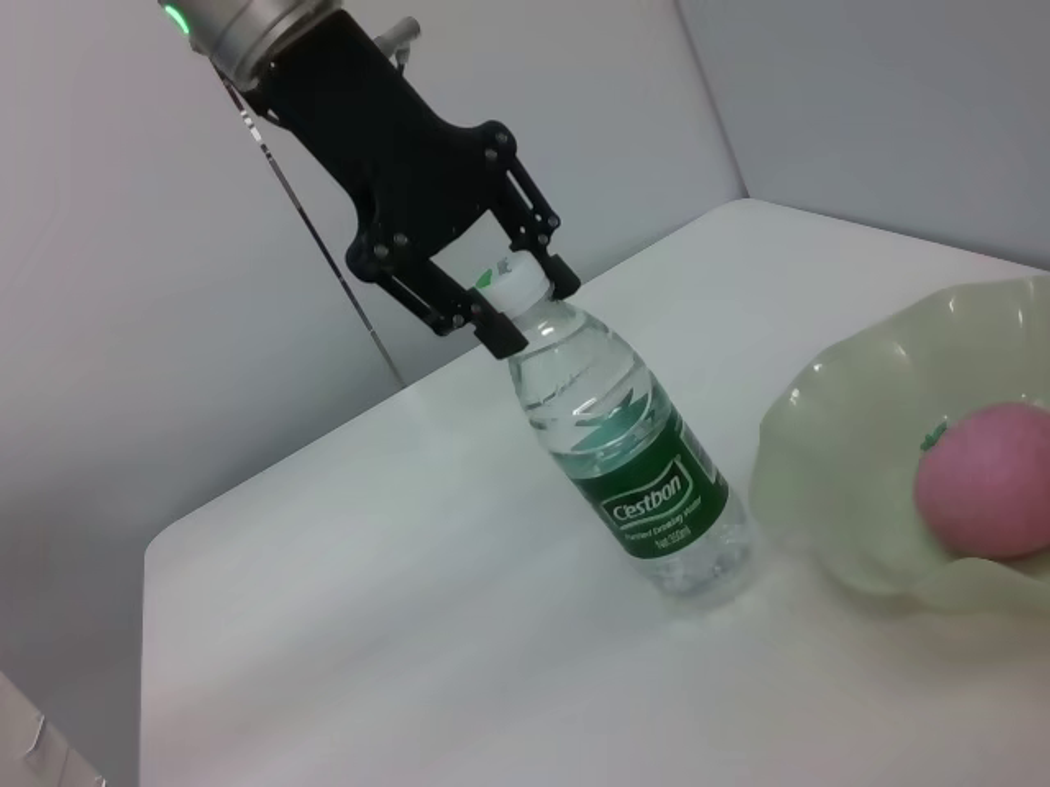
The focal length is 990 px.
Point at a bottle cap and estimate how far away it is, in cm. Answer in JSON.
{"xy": [515, 286], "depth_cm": 40.8}
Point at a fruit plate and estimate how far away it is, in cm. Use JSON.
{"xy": [840, 451], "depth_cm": 49.0}
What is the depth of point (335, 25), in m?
0.354
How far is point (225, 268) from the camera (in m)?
0.796
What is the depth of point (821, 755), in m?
0.384
